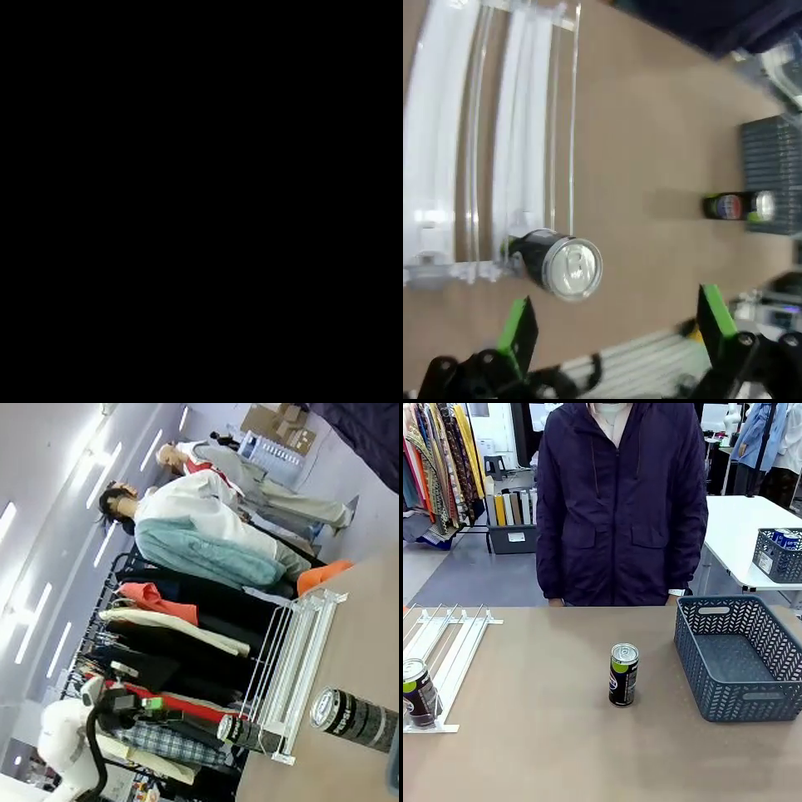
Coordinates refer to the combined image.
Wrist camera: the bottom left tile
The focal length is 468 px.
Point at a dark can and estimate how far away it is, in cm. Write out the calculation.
Position in the image: (353, 718)
Endpoints: (347, 738), (359, 699)
Size in the image = sqrt((359 - 347)^2 + (738 - 699)^2) = 41 px
Physical size: about 5.1 cm
Depth = focal length * physical size / size in the image = 468 * 5.1 / 41 = 58.2 cm
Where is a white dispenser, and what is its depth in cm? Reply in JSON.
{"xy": [293, 664], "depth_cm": 108.9}
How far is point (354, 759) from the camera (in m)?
0.709
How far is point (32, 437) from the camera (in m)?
3.093
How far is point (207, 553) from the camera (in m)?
2.237
